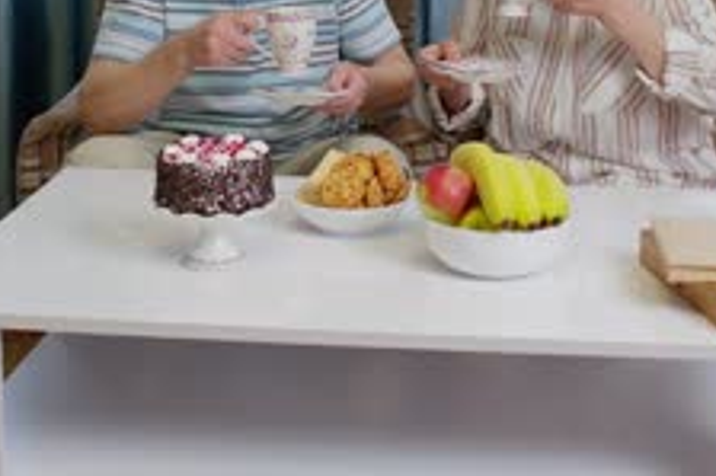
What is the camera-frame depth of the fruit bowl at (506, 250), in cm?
187.9
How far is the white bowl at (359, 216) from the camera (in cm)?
204.2
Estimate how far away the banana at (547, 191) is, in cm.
191.6
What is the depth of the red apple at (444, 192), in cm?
191.6
